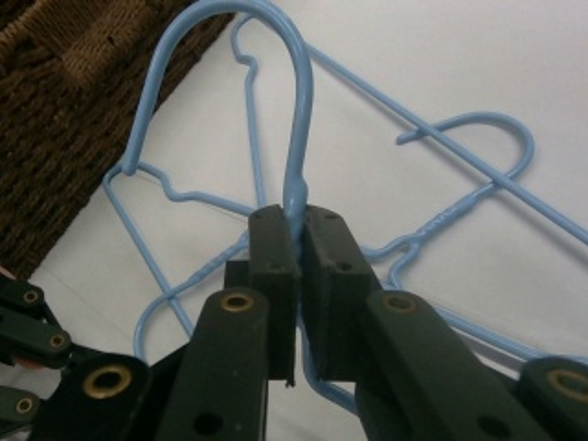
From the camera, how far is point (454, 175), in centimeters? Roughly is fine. 21
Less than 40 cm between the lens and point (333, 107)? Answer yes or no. yes
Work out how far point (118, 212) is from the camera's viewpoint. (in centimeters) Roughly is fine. 27
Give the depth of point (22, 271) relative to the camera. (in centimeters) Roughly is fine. 26
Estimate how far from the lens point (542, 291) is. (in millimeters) 173
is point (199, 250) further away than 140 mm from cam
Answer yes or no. yes
